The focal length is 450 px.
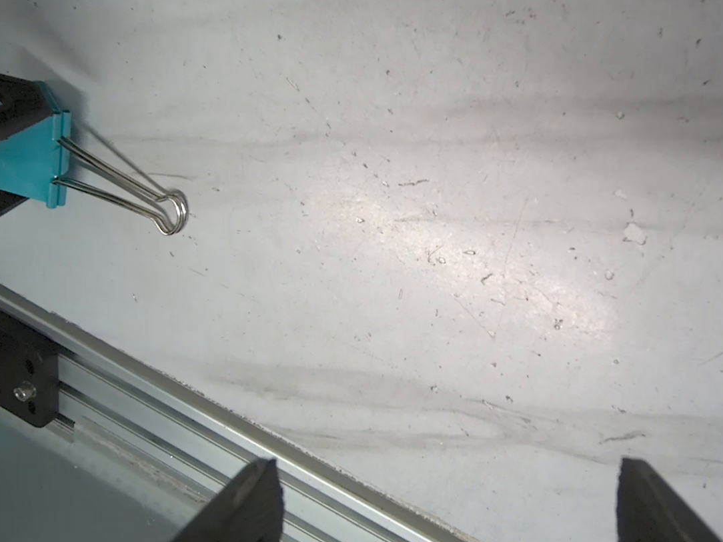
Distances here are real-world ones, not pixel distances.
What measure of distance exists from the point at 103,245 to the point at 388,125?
0.603ft

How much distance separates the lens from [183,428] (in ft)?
1.03

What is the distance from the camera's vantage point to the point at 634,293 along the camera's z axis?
16.1 cm

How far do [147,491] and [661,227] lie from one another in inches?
14.12

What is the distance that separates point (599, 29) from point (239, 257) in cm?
18.8

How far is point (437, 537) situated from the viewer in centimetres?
26.0

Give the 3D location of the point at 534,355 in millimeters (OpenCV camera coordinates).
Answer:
(77, 35, 191)

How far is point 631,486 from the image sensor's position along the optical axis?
0.08m

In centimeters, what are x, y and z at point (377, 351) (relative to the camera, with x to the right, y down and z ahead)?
(1.0, 3.6, 22.7)

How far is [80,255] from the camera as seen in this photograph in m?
0.29

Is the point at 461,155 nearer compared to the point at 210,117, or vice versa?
the point at 461,155

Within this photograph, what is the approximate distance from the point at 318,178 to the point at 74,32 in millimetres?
134

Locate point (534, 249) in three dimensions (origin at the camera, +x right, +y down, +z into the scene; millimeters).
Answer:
(71, -8, 173)

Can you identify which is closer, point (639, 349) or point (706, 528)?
point (706, 528)

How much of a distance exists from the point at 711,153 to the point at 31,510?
1.710ft

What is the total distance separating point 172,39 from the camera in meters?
0.21

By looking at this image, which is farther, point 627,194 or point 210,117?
point 210,117

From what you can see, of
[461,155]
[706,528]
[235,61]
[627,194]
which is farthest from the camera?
[235,61]

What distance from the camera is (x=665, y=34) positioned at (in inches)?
4.94

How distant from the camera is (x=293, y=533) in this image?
12.14 inches

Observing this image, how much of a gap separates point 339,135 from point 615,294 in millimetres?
129

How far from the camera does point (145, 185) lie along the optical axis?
24.9 cm

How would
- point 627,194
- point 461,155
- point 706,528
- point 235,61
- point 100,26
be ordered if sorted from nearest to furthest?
point 706,528 → point 627,194 → point 461,155 → point 235,61 → point 100,26
